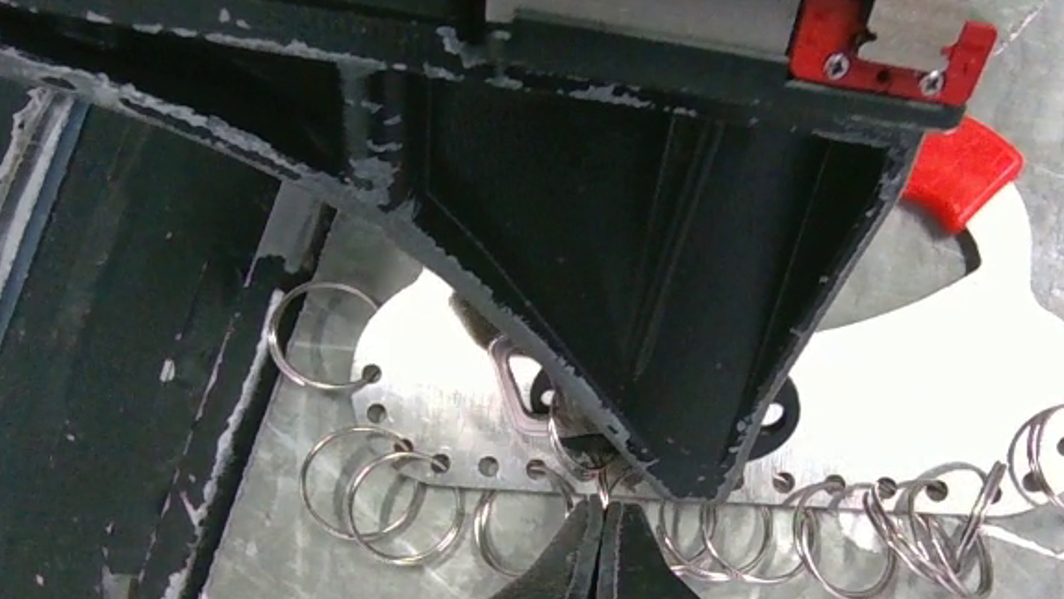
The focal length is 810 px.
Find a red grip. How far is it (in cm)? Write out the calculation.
Pixel: (968, 165)
Opposite edges: (931, 213), (991, 130)
Apparent span = sqrt((991 - 931)^2 + (213 - 130)^2) = 102 px
True span ≈ 2.1 cm
Depth = focal length * true span / apparent span = 810 * 2.1 / 102 = 16.7 cm
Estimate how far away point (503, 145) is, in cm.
10.1
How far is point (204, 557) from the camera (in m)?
0.17
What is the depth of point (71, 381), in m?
0.18
